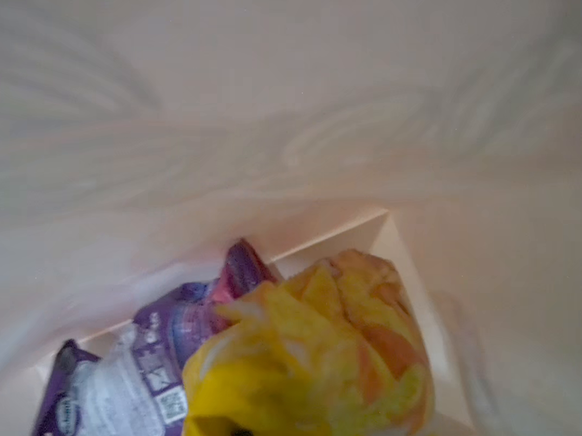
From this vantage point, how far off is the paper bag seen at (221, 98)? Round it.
0.24 m
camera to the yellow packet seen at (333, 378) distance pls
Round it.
0.09 m
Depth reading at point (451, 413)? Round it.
0.21 m
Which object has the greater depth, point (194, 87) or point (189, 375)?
point (194, 87)
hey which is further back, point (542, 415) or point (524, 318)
point (524, 318)
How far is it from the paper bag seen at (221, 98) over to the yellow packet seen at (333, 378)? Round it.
0.19 m
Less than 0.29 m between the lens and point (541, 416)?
yes
